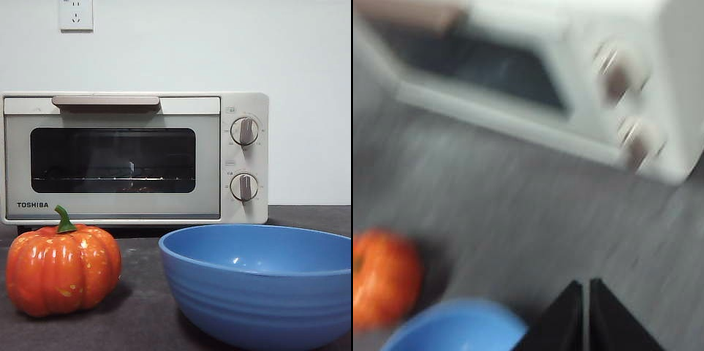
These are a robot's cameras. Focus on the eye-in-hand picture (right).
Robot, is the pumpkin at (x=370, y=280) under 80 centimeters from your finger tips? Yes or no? yes
